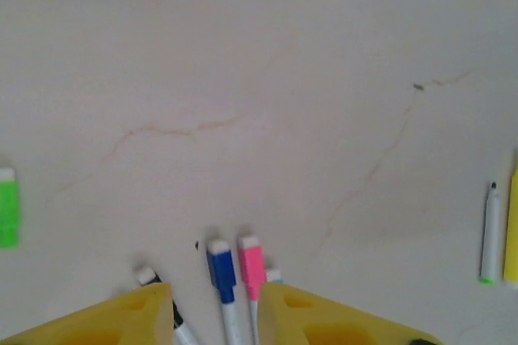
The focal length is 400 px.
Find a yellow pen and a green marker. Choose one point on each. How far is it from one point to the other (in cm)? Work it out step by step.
Yellow pen: at (515, 267), depth ≈ 34.0 cm
Green marker: at (3, 188), depth ≈ 20.1 cm
Offset in the image plane ≈ 38.0 cm
Depth offset = 34.0 − 20.1 = 13.9 cm
Total distance = √(offset in the image plane² + depth offset²) = √(38.0² + 13.9²) = 40.5 cm
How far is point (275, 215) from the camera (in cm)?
26.9
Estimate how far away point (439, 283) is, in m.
0.323
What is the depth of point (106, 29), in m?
0.232
